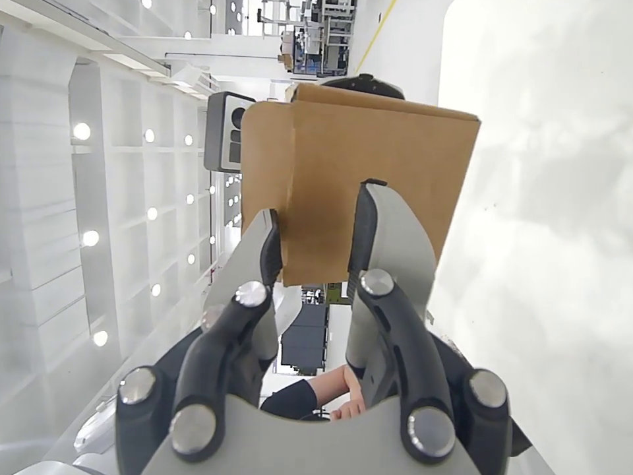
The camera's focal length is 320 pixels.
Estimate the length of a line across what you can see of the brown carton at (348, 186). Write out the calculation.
Real span ≈ 8.9 cm
Endpoints: (331, 281), (366, 94)
Apparent span = √((366 - 331)² + (281 - 94)²) = 190 px
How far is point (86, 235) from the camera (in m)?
4.034
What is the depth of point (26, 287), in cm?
325.9
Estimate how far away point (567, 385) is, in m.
0.295
